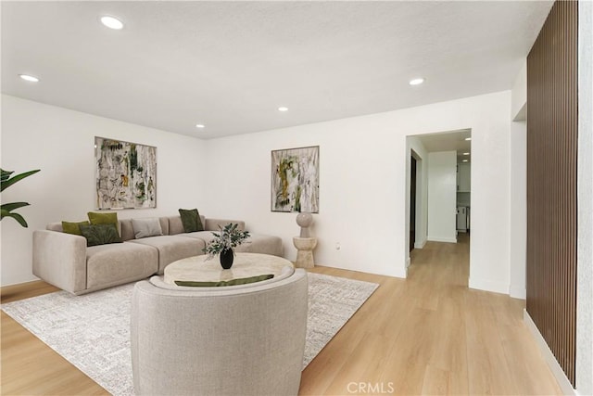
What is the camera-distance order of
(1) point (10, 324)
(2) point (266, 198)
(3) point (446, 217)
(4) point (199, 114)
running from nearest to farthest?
(1) point (10, 324)
(4) point (199, 114)
(2) point (266, 198)
(3) point (446, 217)

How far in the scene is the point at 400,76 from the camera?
299 centimetres

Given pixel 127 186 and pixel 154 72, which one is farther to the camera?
pixel 127 186

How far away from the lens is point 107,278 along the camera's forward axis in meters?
3.39

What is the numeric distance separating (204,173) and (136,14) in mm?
4537

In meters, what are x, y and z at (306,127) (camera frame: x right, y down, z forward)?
(0.18, -1.27, 5.00)

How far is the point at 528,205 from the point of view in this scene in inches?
103

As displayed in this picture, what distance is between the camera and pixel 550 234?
1.95 metres

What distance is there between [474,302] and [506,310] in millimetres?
291

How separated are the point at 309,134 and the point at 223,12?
10.2 feet

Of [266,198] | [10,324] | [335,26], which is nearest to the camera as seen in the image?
[335,26]

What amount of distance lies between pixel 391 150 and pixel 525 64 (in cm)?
179

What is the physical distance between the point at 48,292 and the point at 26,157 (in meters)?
1.82

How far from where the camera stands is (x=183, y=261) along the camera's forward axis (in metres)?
2.98

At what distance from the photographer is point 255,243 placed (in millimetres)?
4629

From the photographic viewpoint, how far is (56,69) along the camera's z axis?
281cm

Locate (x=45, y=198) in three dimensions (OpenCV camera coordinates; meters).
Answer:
(-3.52, 0.00, 3.89)

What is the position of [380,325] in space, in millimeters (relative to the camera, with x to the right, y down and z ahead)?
(783, 1193, 2588)

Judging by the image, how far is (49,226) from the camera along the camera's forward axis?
12.1 feet

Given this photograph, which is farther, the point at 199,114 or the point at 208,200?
the point at 208,200

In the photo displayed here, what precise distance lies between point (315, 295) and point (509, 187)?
2.71 metres

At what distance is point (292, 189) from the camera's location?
5141 millimetres

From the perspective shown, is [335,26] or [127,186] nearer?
[335,26]
